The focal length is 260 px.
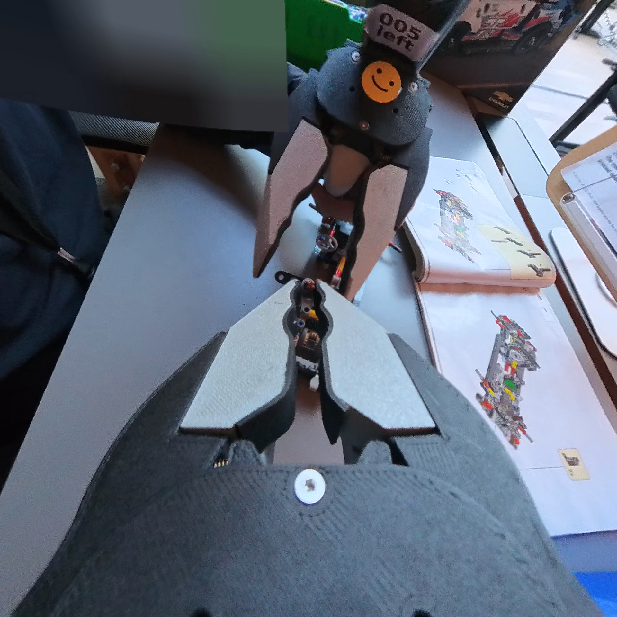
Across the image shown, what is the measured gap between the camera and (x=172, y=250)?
289mm

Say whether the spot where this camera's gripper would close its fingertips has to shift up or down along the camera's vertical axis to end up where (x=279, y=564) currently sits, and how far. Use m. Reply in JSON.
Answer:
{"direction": "down", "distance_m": 0.054}

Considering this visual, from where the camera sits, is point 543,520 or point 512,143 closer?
point 543,520

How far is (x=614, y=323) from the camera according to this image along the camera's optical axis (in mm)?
354

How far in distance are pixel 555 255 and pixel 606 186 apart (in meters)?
0.11

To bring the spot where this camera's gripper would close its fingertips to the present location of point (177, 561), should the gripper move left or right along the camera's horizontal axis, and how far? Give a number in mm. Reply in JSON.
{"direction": "left", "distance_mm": 20}

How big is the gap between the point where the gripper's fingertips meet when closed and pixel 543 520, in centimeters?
30.2

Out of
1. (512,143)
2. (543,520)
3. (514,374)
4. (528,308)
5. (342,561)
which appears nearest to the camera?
(342,561)

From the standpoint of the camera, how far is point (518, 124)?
57.7cm

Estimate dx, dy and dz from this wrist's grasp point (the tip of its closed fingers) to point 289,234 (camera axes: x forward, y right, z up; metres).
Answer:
(0.176, -0.024, 0.080)

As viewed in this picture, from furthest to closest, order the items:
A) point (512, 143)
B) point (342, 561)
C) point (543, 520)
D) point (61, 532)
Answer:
point (512, 143)
point (543, 520)
point (61, 532)
point (342, 561)

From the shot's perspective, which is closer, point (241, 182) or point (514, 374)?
point (514, 374)

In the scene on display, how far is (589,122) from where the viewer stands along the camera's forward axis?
2.24m

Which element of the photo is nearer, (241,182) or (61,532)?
(61,532)

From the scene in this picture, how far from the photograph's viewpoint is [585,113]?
173.2 centimetres

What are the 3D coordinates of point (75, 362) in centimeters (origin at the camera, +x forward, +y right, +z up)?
(22.4, -20.2, -4.6)

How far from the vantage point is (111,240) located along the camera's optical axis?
0.921 ft

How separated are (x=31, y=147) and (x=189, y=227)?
141 millimetres

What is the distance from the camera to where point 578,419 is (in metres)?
0.28

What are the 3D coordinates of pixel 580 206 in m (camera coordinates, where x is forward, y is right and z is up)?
(0.326, 0.342, 0.128)

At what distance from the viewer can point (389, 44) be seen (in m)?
0.15

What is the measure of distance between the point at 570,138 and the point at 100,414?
3.22 meters

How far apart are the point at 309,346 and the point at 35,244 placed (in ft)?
0.87

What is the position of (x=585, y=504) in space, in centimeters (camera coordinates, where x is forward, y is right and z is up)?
(24.2, 25.9, -18.3)

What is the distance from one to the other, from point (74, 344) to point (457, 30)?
2.828ft

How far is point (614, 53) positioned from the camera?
11.638ft

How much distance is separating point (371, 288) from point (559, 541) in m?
0.28
